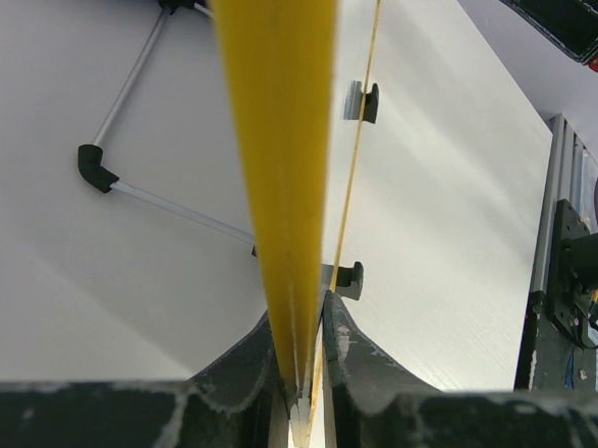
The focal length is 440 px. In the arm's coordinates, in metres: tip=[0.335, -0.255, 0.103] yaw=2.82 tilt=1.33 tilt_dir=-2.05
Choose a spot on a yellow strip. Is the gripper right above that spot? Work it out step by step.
Yellow strip: pixel (276, 33)
Spot straight below the gripper: (200, 345)
Offset right in the image ~ -0.066 m, ignoring height (the point only appears right of the landing spot because of the viewpoint)
Offset up in the image ~ -0.008 m, ignoring height (the point only appears above the landing spot because of the viewpoint)
Image right, in the arm's axes = (cos(yaw), sin(yaw)) = (cos(2.82), sin(2.82)) = (-0.949, 0.316)
Image up, in the arm's axes = (-sin(yaw), cos(yaw)) = (-0.316, -0.949)
Move = offset right * image right + offset up * image up = -0.066 * (-0.949, 0.316) + (-0.008) * (-0.316, -0.949) = (0.065, -0.013) m
New position = tip + move = (0.335, -0.255) + (0.065, -0.013) = (0.400, -0.268) m
Distance to move = sqrt(0.065**2 + (-0.013)**2) = 0.066 m
Lined up (within 0.02 m)? 0.066 >= 0.02, so no
